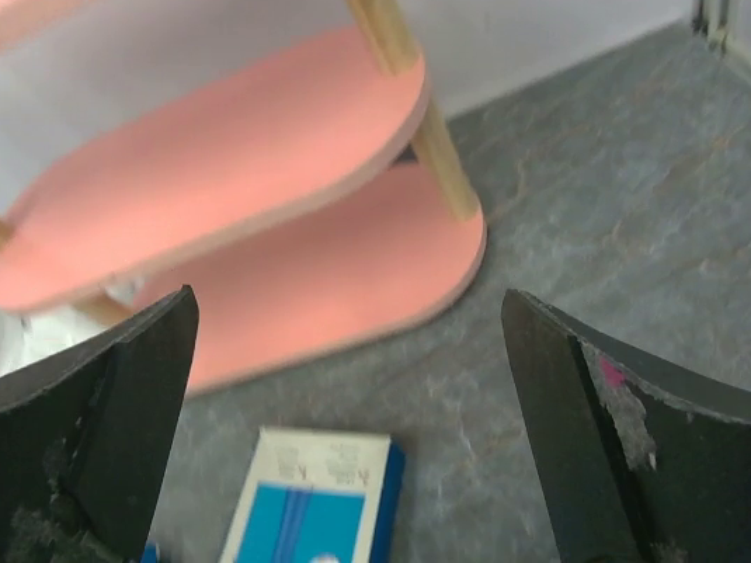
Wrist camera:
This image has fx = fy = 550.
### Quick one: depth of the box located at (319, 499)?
0.383 m

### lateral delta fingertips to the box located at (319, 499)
0.023 m left

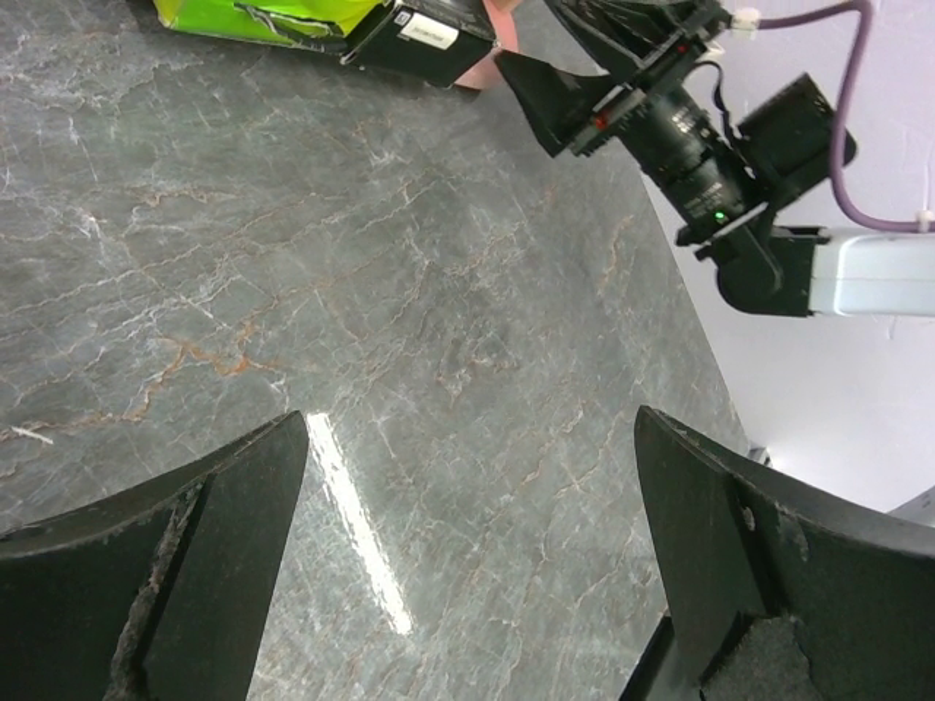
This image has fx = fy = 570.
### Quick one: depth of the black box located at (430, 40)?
0.335 m

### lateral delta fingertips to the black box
0.024 m left

